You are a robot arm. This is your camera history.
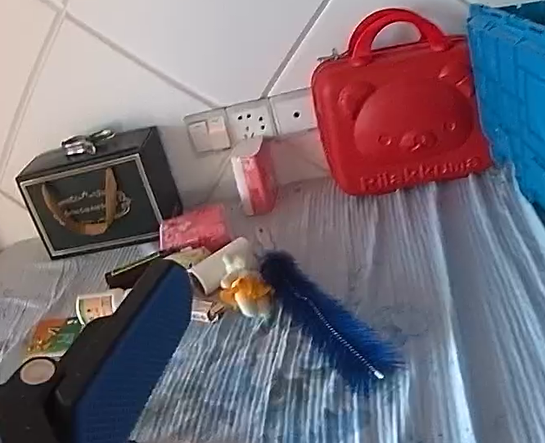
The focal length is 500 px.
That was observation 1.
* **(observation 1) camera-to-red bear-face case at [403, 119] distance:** 29.2 inches.
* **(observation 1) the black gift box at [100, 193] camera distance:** 33.8 inches.
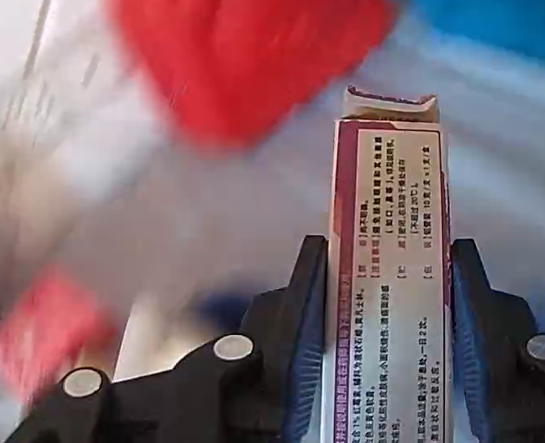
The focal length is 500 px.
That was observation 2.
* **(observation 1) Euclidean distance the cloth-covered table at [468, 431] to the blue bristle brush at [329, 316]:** 8.6 inches.
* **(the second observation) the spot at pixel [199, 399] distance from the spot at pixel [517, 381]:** 1.9 inches.
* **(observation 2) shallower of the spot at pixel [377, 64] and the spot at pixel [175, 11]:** The spot at pixel [175, 11].
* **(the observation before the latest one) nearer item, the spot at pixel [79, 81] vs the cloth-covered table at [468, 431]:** The cloth-covered table at [468, 431].
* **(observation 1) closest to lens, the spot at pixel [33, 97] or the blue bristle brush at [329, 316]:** The blue bristle brush at [329, 316].
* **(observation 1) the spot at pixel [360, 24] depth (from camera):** 30.2 inches.
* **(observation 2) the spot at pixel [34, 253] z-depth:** 21.8 inches.
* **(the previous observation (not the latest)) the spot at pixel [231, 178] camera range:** 38.4 inches.
